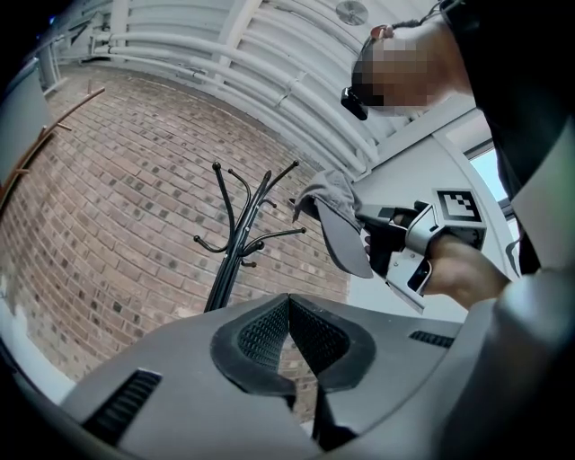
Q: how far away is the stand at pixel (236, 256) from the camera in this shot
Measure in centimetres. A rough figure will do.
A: I'd estimate 37 cm.
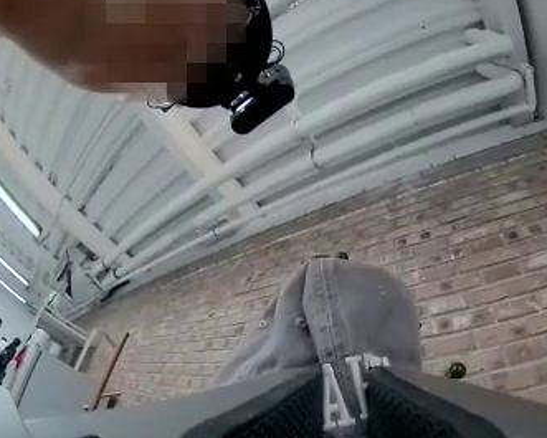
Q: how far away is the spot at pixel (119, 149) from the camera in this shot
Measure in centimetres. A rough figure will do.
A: I'd estimate 197 cm.
